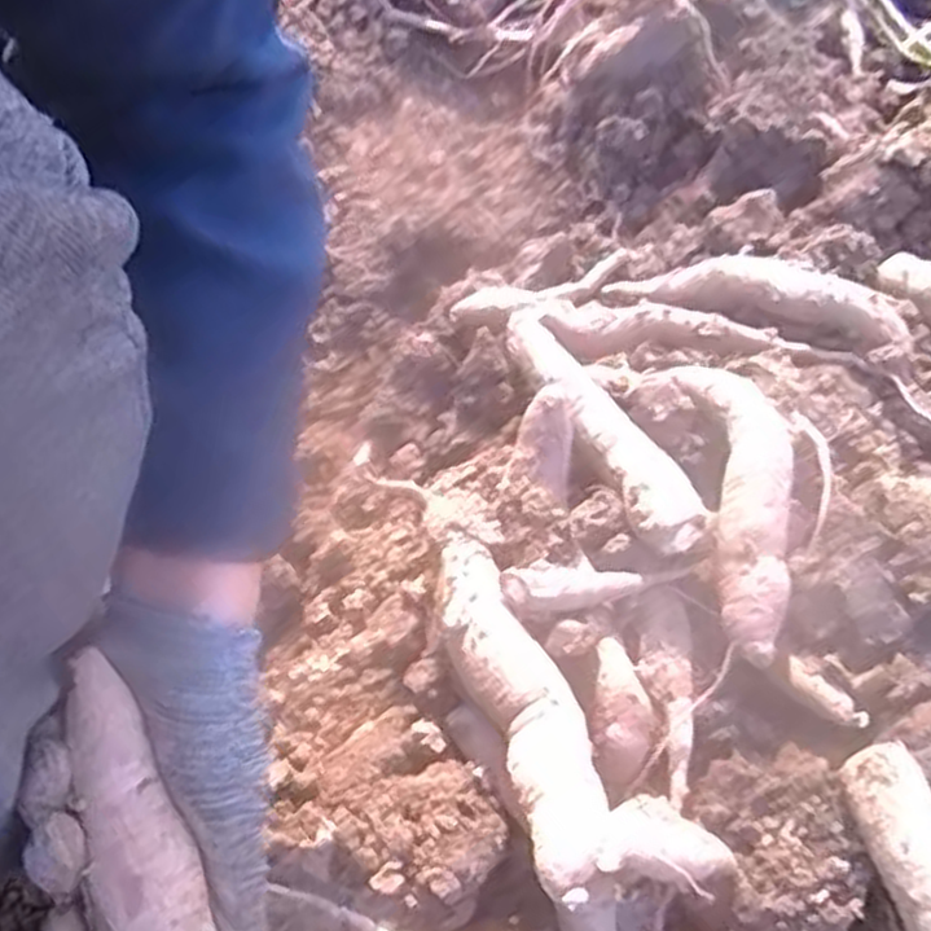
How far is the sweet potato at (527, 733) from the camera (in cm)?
48.1
